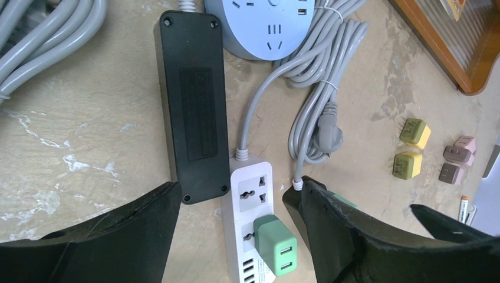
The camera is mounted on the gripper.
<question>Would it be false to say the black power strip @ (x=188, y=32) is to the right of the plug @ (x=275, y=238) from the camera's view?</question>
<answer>yes</answer>
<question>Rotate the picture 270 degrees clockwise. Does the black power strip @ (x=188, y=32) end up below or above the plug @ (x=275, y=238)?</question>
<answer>below</answer>
